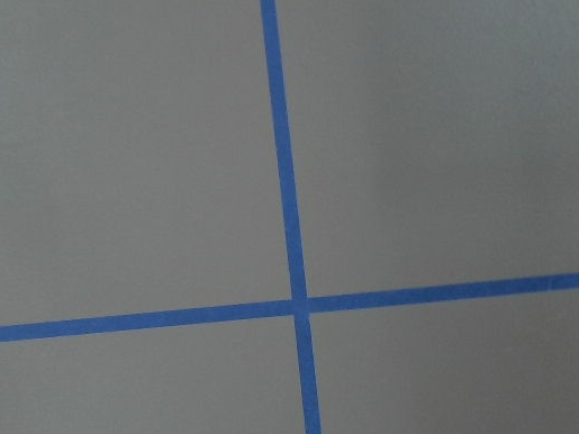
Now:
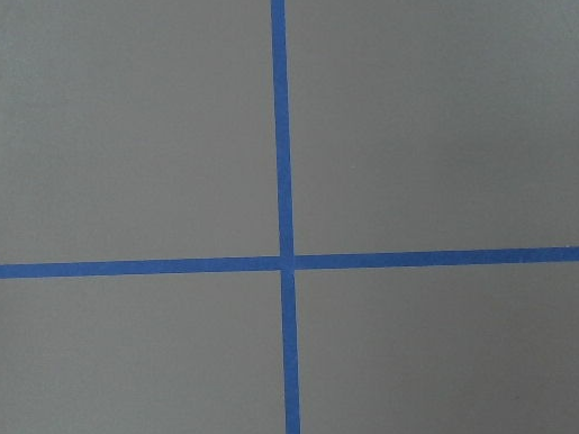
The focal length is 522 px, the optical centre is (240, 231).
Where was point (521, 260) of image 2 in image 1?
[549, 288]
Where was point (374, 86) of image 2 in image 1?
[382, 108]
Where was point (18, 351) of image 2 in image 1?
[3, 425]
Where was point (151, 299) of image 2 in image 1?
[151, 357]
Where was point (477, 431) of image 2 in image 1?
out of view
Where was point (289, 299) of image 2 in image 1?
[305, 346]
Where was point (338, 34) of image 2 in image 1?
[340, 53]
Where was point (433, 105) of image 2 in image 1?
[446, 125]
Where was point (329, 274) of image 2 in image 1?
[347, 316]
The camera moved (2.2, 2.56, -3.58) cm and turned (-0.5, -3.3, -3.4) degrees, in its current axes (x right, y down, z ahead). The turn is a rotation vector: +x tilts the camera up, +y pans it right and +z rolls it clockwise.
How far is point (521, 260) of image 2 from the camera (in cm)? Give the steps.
Match in image 1: (549, 288)
Lens distortion: small
With the camera's turn undone = (549, 288) rotated by (0.5, 3.3, 3.4) degrees = (587, 305)
Shift in x = 587 − 521 = 66 px
Pixels from centre = 587 − 240 = 347 px
Depth = (focal length × move right − pixels from centre × move ahead) ÷ shift = (522 × 2.2 − 347 × (-3.58)) ÷ 66 = (1148.4 − (-1242.26)) ÷ 66 = 2390.66 ÷ 66 = 36.2 cm
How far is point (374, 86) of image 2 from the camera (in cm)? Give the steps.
Match in image 1: (382, 108)
Lens distortion: small
With the camera's turn undone = (382, 108) rotated by (0.5, 3.3, 3.4) degrees = (423, 111)
Shift in x = 423 − 374 = 49 px
Pixels from centre = 423 − 240 = 183 px
Depth = (focal length × move right − pixels from centre × move ahead) ÷ shift = (522 × 2.2 − 183 × (-3.58)) ÷ 49 = (1148.4 − (-655.14)) ÷ 49 = 1803.54 ÷ 49 = 36.8 cm
